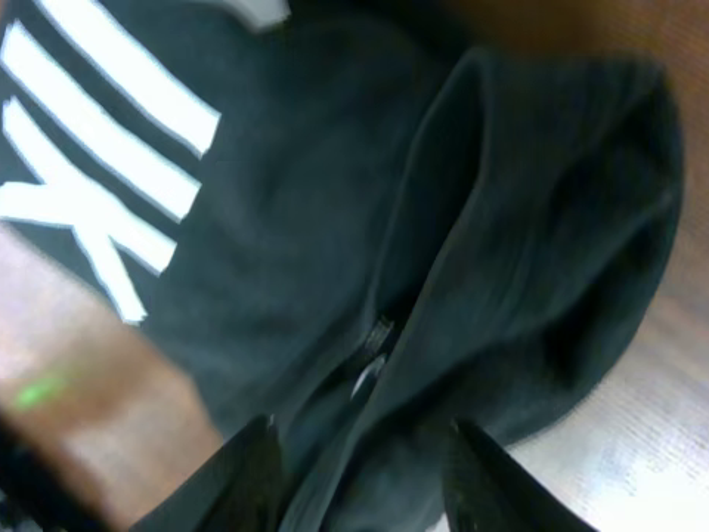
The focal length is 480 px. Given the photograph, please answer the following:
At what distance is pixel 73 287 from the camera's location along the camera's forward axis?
0.896 ft

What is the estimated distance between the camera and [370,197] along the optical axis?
4.98 inches

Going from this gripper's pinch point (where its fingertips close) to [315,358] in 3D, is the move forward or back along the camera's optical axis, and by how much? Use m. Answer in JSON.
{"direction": "forward", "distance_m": 0.064}

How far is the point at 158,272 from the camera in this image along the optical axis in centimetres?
17.6

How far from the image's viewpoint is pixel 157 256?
17.3 centimetres

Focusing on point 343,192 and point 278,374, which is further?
point 278,374

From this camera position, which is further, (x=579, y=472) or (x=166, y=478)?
(x=166, y=478)

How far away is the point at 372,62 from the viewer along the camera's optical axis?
0.118 metres

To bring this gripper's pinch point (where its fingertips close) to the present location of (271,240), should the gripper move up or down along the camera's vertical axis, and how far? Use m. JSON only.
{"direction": "up", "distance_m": 0.042}

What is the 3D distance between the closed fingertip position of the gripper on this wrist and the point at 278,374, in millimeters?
82

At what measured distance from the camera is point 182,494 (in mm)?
62

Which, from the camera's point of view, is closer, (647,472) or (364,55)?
(364,55)

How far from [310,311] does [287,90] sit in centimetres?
6.6

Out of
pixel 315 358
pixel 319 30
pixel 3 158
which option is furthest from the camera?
pixel 3 158

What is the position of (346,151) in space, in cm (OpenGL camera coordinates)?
(-0.2, 3.0, -12.5)

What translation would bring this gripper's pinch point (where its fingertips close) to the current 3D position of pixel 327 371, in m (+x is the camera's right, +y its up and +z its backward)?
(-0.010, 0.000, -0.063)

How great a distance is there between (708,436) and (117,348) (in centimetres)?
28.0

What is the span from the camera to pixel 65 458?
0.327 meters

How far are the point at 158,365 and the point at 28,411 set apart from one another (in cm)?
14.0

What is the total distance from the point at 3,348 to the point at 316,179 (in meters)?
0.302

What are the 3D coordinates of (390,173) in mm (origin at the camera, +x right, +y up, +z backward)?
(9, 24, -122)

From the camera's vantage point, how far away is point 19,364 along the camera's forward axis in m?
0.316

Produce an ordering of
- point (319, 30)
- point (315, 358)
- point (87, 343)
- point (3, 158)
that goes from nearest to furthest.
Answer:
point (319, 30) → point (315, 358) → point (3, 158) → point (87, 343)

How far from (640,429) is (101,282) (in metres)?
0.215

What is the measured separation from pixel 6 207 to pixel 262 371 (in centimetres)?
12.6

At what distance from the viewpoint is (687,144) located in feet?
0.472

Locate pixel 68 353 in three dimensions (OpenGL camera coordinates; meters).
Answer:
(-0.174, -0.054, -0.292)
